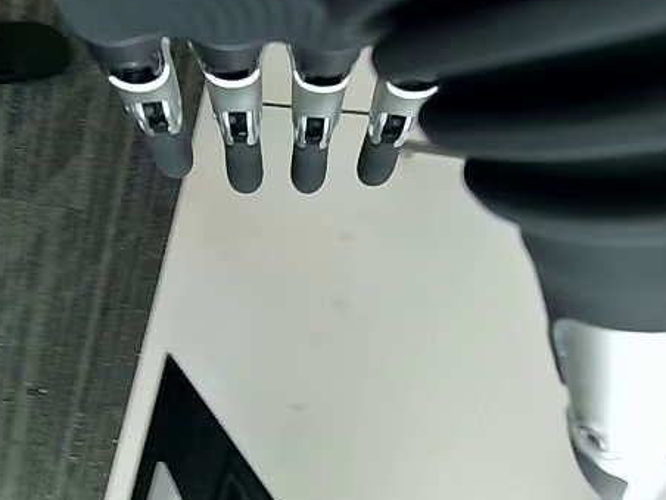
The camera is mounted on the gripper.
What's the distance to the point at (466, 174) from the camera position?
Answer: 8.7 cm.
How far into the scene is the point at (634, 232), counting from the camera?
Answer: 6.6 cm.
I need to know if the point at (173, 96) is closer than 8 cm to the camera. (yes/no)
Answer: No.
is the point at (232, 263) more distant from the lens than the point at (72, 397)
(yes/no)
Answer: No.
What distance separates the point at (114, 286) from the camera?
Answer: 88.8 cm.
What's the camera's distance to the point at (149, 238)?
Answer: 90.3 cm.
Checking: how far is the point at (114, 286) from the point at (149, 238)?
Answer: 11.7 cm.
